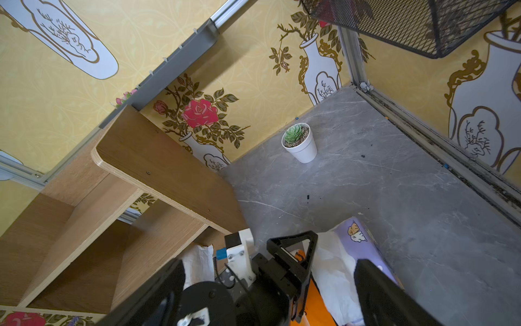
Does reaching the white tissue sheet at column 333, row 265 mean moving the hand left or right?
right
How far is the white tissue sheet at column 333, row 265 beyond where the jaws currently end, along the gripper axis?
14.4 centimeters
